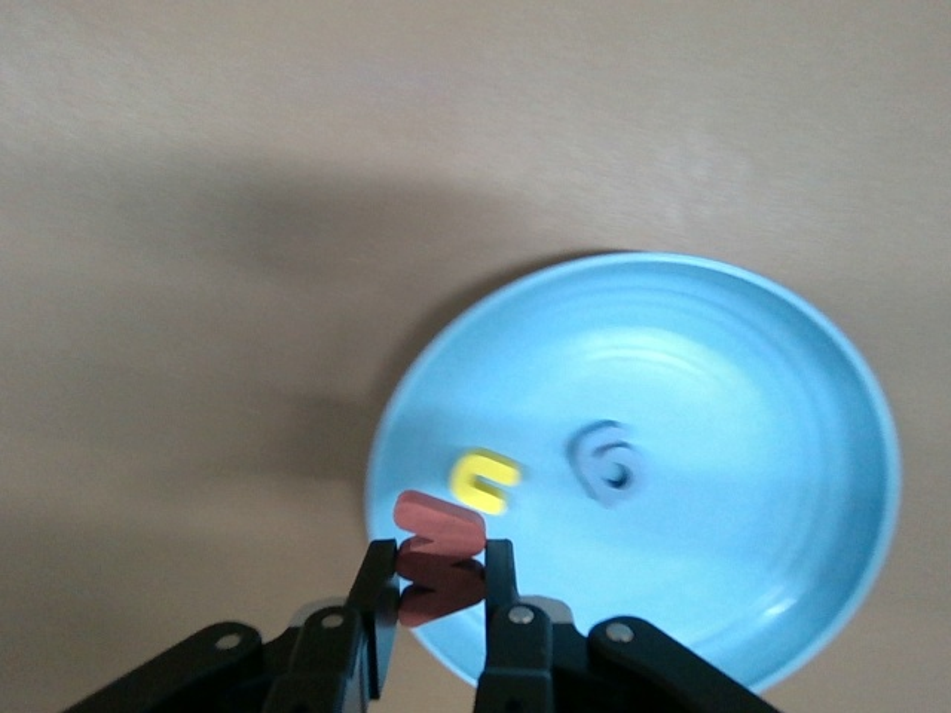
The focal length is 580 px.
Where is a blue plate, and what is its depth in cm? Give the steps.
Location: (745, 531)
Endpoints: (430, 345), (885, 550)
Size in the image = √((885 - 430)² + (550 - 345)²) = 499 px
Actual size ≈ 18.9 cm
Depth = focal length · actual size / size in the image = 580 · 18.9 / 499 = 22.0 cm
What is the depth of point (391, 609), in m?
0.144
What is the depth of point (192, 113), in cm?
20.5
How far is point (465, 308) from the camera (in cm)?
22.2
